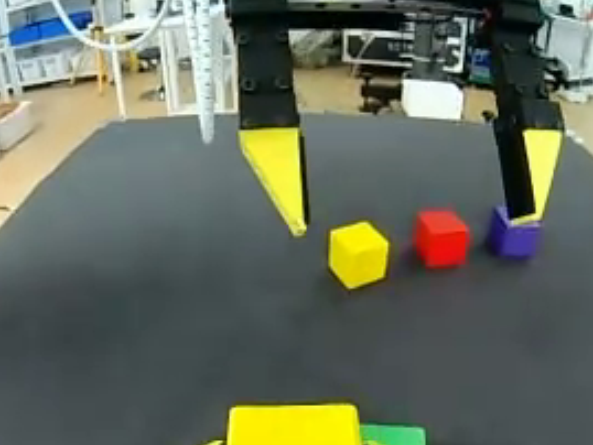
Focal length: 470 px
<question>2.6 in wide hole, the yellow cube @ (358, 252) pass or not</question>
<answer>yep</answer>
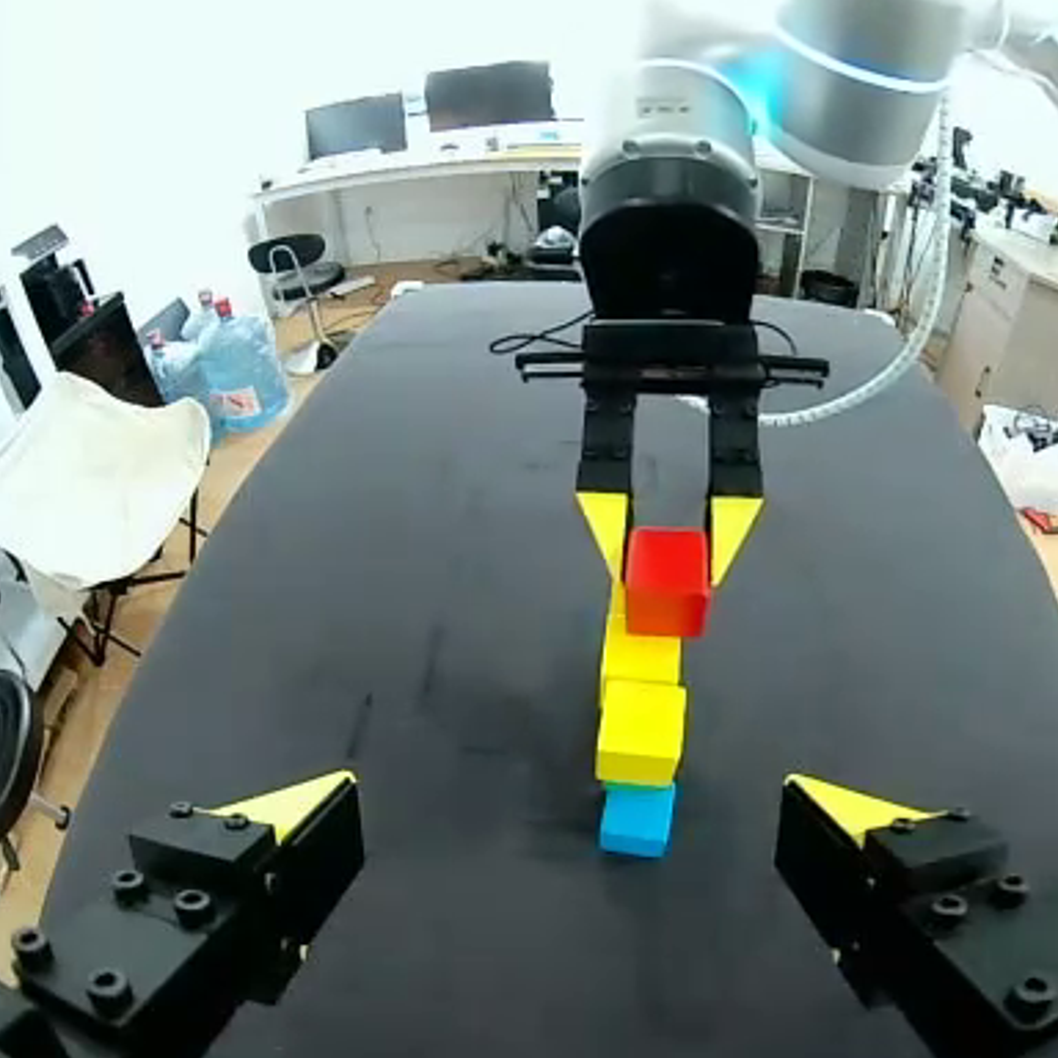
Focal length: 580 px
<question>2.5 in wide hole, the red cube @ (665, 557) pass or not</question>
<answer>yep</answer>
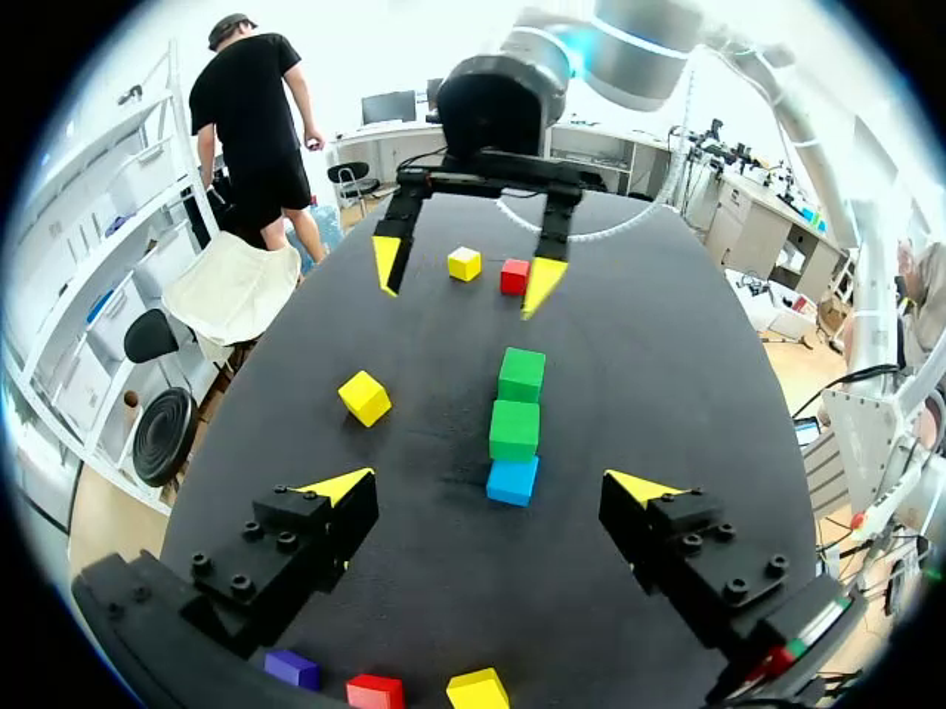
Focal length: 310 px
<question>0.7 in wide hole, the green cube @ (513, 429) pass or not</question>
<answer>nope</answer>
